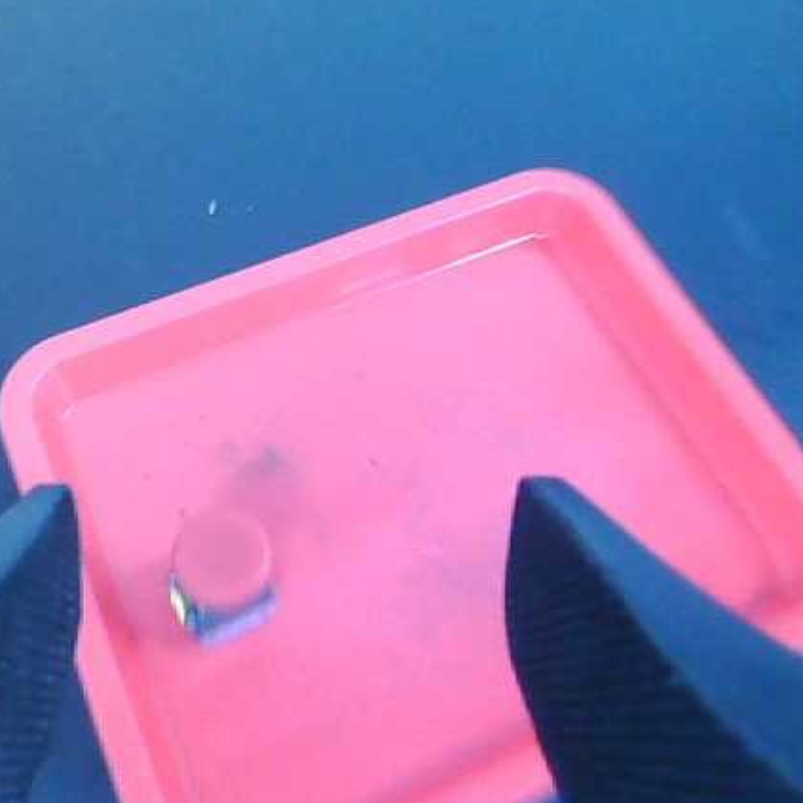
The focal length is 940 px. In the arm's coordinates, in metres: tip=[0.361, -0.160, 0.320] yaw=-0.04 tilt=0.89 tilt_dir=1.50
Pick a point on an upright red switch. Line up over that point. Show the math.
Upright red switch: at (223, 574)
Where the gripper would land: (251, 754)
Error right in the image ~ -0.014 m
Error up in the image ~ 0.053 m
Image right, in the arm's axes = (cos(yaw), sin(yaw)) = (cos(-0.04), sin(-0.04)) = (0.999, -0.040)
Image up, in the arm's axes = (-sin(yaw), cos(yaw)) = (0.040, 0.999)
Move = error right * image right + error up * image up = -0.014 * (0.999, -0.040) + 0.053 * (0.040, 0.999) = (-0.012, 0.054) m
Goal = tip + move = (0.361, -0.160) + (-0.012, 0.054) = (0.349, -0.106) m
Distance to move = sqrt((-0.012)**2 + 0.054**2) = 0.055 m
Lined up before moving (within 0.02 m)? 0.055 >= 0.02, so no
